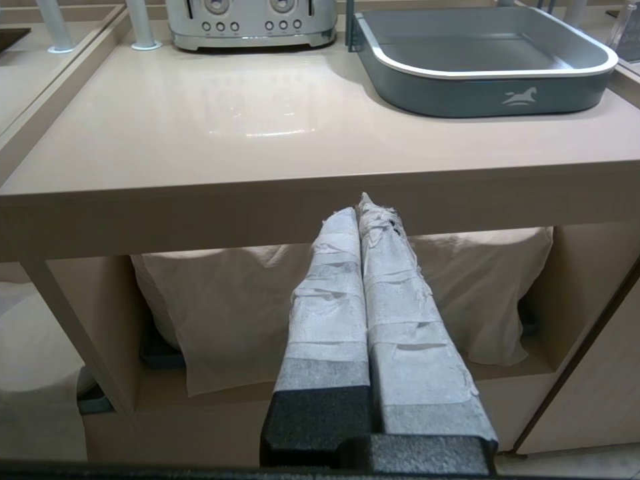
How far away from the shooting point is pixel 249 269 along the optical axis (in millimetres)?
718

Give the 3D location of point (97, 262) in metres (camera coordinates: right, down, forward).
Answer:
(-0.357, 0.036, 0.683)

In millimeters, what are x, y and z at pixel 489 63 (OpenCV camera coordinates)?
(293, -307, 737)

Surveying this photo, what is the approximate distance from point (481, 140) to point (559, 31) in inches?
14.66

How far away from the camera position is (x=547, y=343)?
0.859 metres

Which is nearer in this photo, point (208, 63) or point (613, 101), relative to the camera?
point (613, 101)

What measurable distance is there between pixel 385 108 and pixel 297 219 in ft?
0.727

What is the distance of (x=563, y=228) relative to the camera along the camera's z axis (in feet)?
2.550

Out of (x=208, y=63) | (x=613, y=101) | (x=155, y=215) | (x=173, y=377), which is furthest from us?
(x=173, y=377)

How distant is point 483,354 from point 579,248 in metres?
0.269

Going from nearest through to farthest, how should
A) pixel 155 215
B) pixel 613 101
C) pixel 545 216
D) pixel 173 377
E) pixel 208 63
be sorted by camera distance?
pixel 155 215 < pixel 545 216 < pixel 613 101 < pixel 208 63 < pixel 173 377

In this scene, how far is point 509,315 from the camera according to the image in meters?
0.810

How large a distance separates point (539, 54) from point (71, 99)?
30.96 inches

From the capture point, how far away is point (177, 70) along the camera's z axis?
732 mm

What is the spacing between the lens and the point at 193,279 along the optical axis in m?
0.714

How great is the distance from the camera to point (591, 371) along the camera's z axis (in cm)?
84.2

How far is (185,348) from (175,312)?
0.095 m

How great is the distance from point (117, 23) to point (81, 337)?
62.1cm

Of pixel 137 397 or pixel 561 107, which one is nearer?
pixel 561 107

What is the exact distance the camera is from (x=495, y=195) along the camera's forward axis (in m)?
0.515

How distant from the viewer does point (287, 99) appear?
63.8cm

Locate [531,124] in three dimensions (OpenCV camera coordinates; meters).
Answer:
(0.285, -0.156, 0.572)

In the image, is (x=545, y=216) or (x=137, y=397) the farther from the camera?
(x=137, y=397)
